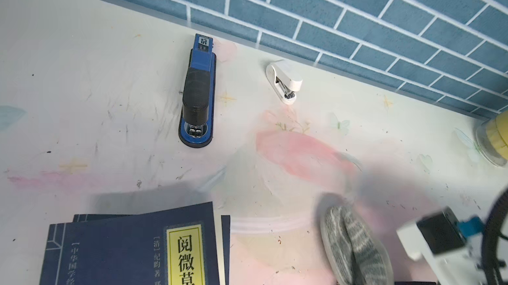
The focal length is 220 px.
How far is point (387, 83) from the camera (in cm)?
49.9
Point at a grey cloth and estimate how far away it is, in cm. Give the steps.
Pixel: (357, 256)
Edge pixels: (339, 284), (392, 277)
Apparent size = sqrt((392 - 339)^2 + (284 - 277)^2) = 53 px
Physical size: about 6.2 cm
Depth = focal length * physical size / apparent size = 220 * 6.2 / 53 = 25.7 cm
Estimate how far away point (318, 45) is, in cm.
42.0
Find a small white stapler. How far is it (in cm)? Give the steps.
Pixel: (286, 79)
Edge pixels: (273, 88), (296, 73)
Apparent size = sqrt((296 - 273)^2 + (88 - 73)^2) = 27 px
Physical size: about 4.4 cm
Depth = focal length * physical size / apparent size = 220 * 4.4 / 27 = 35.9 cm
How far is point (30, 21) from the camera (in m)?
0.274
